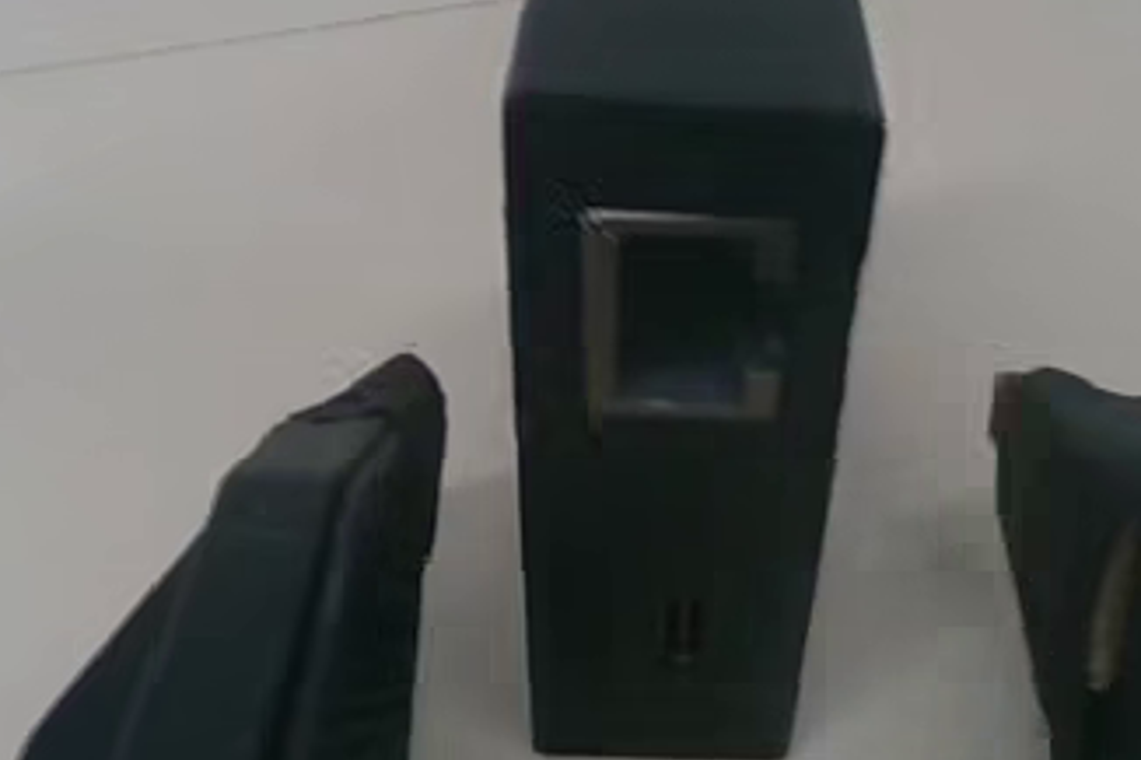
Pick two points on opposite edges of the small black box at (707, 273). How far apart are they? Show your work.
Actual span ≈ 2.0 cm
Edges: (512, 273), (859, 273)
Apparent span = 859 - 512 = 347 px
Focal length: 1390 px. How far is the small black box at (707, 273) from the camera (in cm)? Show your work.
Distance from the camera = focal length · actual span / apparent span = 1390 · 2.0 / 347 = 8.0 cm
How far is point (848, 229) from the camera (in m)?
0.078
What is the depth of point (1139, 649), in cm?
7.8
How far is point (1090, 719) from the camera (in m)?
0.089
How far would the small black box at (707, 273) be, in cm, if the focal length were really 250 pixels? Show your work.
Distance from the camera = focal length · actual span / apparent span = 250 · 2.0 / 347 = 1.4 cm
